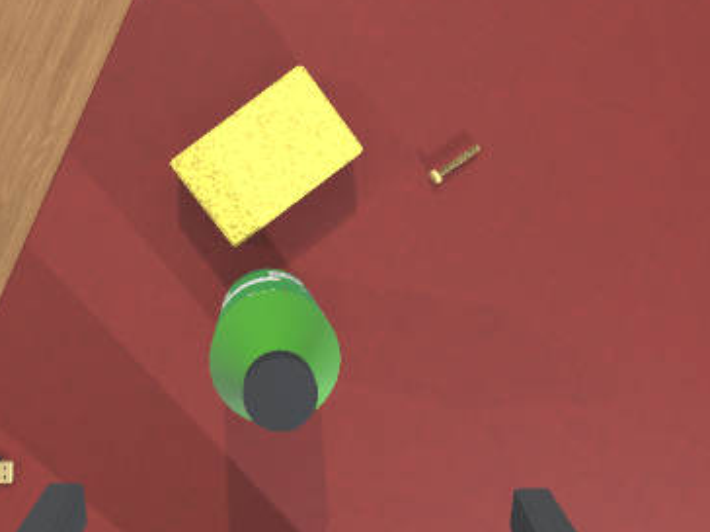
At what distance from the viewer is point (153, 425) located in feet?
1.377

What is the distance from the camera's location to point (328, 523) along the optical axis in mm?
448

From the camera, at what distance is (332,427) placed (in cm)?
44.1

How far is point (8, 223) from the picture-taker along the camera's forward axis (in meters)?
1.086

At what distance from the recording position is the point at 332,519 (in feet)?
1.469

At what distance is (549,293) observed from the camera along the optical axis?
45.8cm

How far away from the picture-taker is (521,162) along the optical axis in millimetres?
445

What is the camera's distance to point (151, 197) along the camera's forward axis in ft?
1.326

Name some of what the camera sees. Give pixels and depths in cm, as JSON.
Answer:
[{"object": "bottle", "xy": [272, 332], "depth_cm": 27.5}, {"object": "bolt", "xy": [453, 164], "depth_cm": 43.0}, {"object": "sponge", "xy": [266, 156], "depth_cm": 37.5}]
